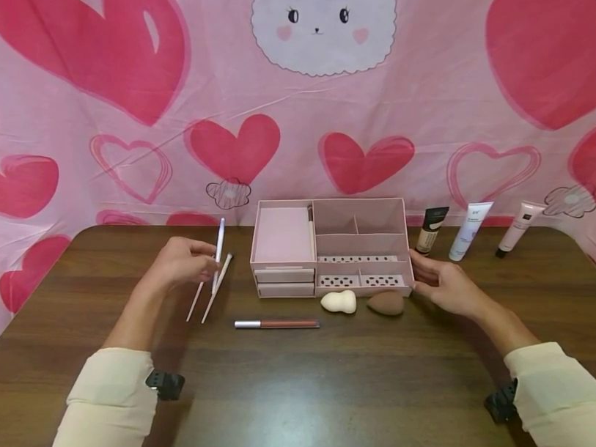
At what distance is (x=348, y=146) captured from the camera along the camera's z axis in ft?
1.803

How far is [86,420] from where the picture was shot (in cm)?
30.3

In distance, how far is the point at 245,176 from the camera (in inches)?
24.39

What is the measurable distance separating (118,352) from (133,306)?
0.059 m

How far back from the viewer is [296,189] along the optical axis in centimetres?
63.5

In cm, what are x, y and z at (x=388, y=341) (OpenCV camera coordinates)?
(13.7, 19.9, 51.4)

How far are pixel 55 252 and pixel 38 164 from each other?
223mm

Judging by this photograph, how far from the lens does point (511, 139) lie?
536mm

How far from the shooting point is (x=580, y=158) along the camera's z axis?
1.854 ft

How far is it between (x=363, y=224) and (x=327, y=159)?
152 mm

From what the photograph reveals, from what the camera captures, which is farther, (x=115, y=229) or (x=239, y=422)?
(x=115, y=229)

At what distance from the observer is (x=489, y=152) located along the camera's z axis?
557mm

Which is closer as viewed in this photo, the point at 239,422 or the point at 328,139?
the point at 239,422

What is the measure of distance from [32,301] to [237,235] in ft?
1.241

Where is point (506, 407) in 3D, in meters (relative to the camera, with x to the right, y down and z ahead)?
(0.247, 0.243, 0.405)

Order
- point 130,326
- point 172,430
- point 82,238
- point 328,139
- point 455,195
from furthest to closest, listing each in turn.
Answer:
point 82,238 > point 455,195 > point 328,139 > point 172,430 > point 130,326

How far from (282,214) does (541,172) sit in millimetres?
449

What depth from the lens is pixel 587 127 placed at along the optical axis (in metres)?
0.523

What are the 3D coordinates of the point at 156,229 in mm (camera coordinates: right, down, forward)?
(-310, 16, 738)

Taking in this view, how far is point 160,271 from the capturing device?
0.426 metres

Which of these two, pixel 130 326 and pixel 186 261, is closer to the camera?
pixel 130 326

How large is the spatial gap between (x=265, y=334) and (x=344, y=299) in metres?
0.137

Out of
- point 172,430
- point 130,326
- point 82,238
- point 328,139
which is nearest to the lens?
point 130,326
